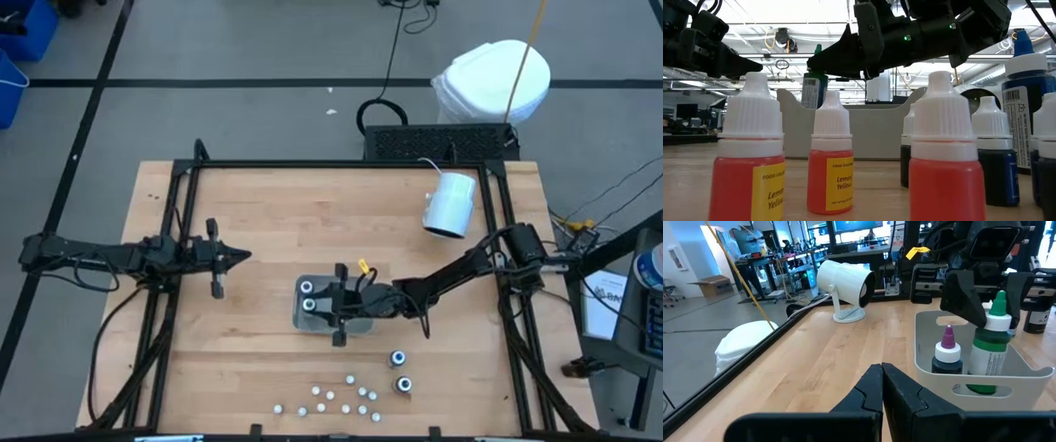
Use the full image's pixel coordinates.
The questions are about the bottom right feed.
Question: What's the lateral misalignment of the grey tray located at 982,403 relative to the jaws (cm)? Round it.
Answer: 13 cm right

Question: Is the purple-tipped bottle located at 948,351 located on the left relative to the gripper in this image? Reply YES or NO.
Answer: NO

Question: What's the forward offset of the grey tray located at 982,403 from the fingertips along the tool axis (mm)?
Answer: 97 mm

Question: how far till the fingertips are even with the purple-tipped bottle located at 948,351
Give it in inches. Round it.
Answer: 5 in

